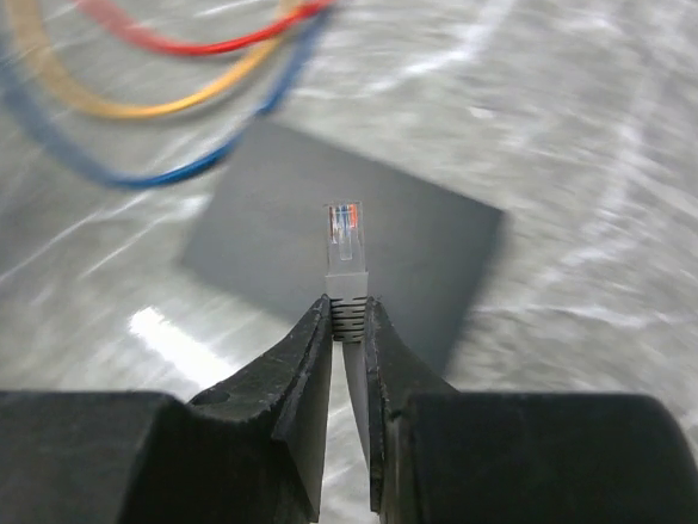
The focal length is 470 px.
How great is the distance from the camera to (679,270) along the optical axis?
26.3 cm

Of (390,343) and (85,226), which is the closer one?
(390,343)

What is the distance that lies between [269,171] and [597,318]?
0.211 metres

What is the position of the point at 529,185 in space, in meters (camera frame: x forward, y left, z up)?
(0.277, -0.108, 0.046)

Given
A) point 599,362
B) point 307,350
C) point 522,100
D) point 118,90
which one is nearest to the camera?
point 307,350

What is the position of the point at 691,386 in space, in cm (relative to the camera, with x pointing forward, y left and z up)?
(25.3, -19.0, -6.9)

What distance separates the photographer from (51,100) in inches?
12.16

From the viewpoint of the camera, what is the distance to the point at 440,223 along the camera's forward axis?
9.90 inches

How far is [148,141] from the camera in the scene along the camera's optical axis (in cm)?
29.9

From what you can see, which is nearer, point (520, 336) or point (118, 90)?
point (520, 336)

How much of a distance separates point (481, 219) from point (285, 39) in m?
0.173

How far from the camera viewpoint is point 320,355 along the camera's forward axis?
108 millimetres

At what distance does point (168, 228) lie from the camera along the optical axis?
0.951ft

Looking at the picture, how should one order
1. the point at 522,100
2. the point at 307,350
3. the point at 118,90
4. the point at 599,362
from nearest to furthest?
1. the point at 307,350
2. the point at 599,362
3. the point at 522,100
4. the point at 118,90

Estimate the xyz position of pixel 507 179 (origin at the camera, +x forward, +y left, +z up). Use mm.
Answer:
(278, -95, 49)

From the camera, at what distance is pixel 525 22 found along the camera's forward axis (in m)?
0.292

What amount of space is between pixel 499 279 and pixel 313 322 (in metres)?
0.177

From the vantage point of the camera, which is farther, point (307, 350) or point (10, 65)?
point (10, 65)

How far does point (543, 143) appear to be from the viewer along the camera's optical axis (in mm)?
280

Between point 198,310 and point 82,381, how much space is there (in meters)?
0.079

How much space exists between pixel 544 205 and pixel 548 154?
1.27 inches

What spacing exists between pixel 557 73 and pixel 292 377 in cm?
28.1

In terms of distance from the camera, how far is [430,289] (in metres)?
0.247
